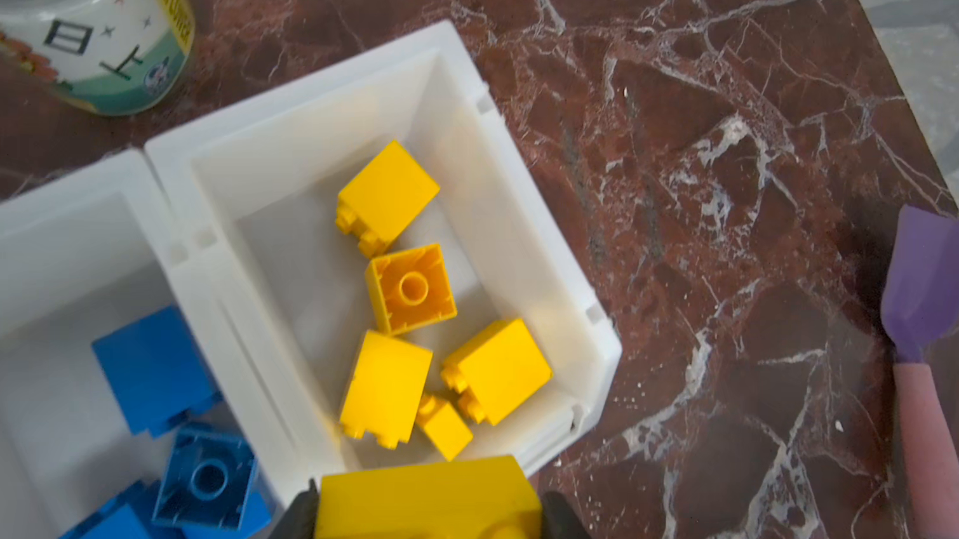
Since the yellow brick at 394,362 won't move, the blue brick at 149,357 must go to the right in the image to meet it.
For the blue brick at 149,357 to get to the yellow lego at 429,534, it must be dragged across the image to the right.
In distance from the camera, the yellow brick at 394,362 compared with the yellow lego at 429,534 is farther.
the blue brick at 149,357 is the destination; in depth from the camera, the yellow lego at 429,534 goes farther
Considering only the image's vertical axis, the way the yellow lego at 429,534 lies from the blue brick at 149,357 is down.
